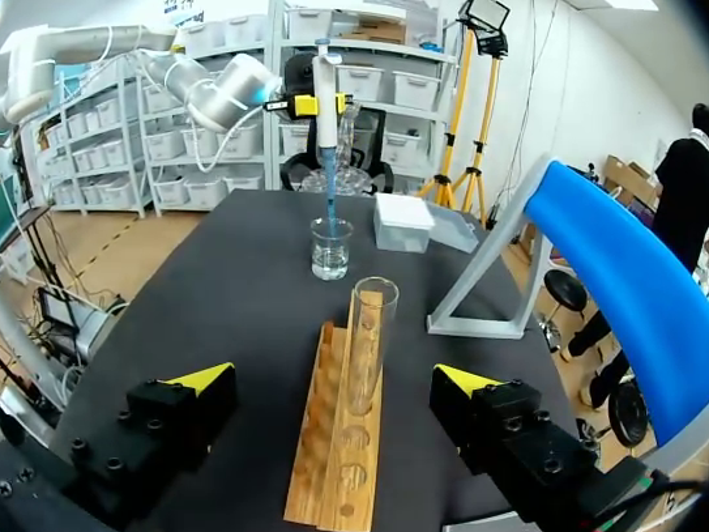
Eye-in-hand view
Point <355, 148> lies at roughly 1.55 metres from the camera.
Point <462, 235> lies at roughly 0.56 metres from the camera.
Point <507, 154> lies at roughly 2.05 metres from the camera.
Point <414, 251> lies at roughly 0.54 metres from the camera.
Point <508, 184> lies at roughly 2.22 metres from the camera.
Point <448, 136> lies at roughly 1.51 metres from the camera.
